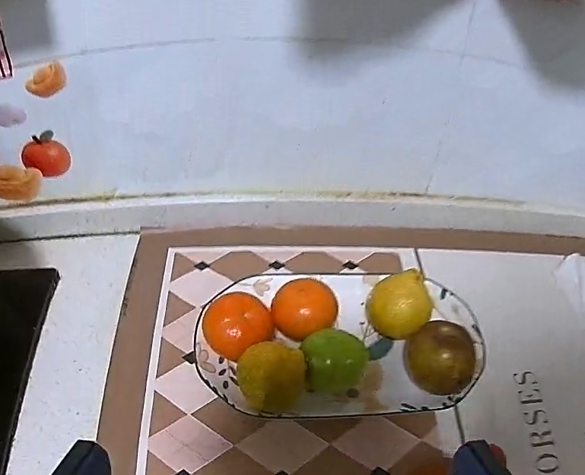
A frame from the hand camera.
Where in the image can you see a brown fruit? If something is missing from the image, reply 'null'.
(441, 356)
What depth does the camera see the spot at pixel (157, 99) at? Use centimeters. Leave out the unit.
44.3
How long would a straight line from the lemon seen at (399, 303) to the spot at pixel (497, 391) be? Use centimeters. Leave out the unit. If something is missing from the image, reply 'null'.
13.8
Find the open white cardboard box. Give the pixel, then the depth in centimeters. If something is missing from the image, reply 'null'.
null
